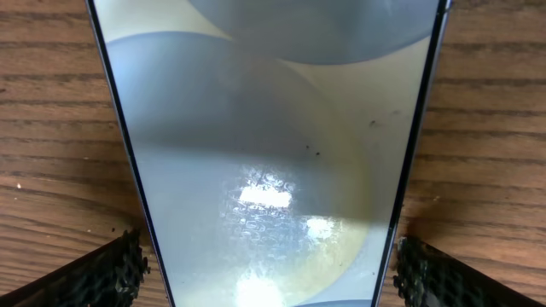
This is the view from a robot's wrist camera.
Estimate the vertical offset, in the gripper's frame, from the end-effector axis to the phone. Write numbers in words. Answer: six centimetres up
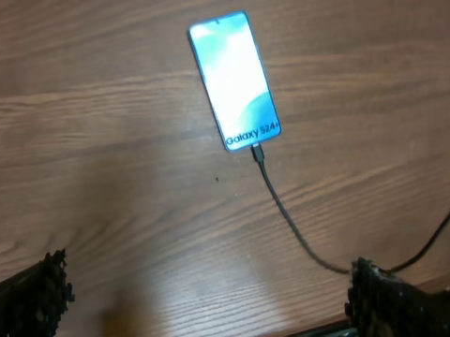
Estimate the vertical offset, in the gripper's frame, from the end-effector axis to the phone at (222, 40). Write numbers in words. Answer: five centimetres up
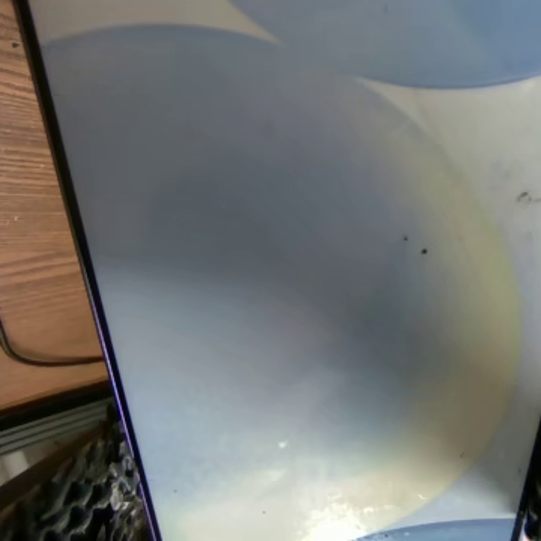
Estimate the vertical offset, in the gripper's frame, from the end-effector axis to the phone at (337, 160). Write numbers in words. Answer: six centimetres up
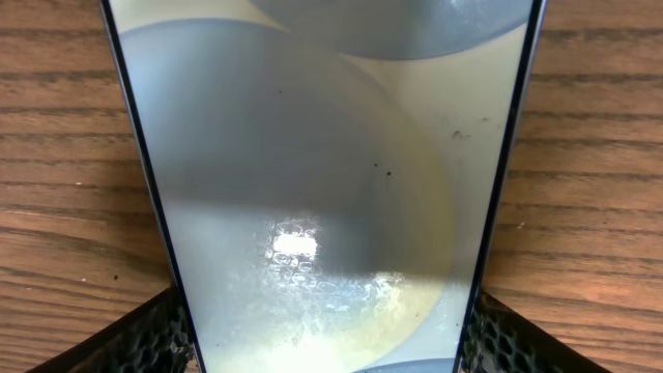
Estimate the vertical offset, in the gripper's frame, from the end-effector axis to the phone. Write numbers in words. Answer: six centimetres up
